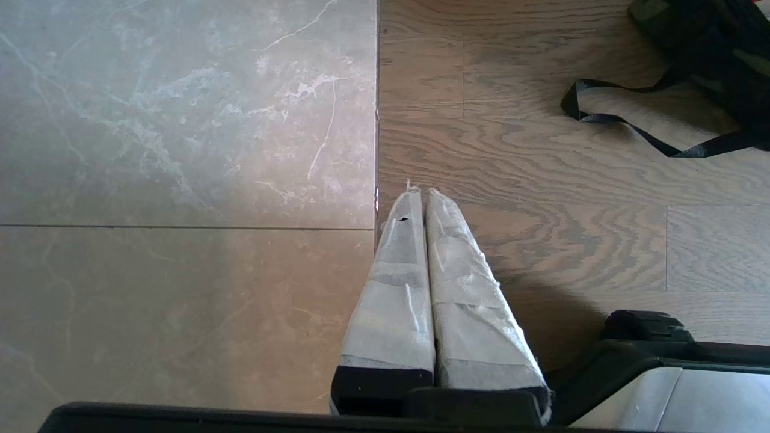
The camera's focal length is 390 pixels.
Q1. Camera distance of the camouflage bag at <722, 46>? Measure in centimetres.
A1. 49.8 cm from the camera.

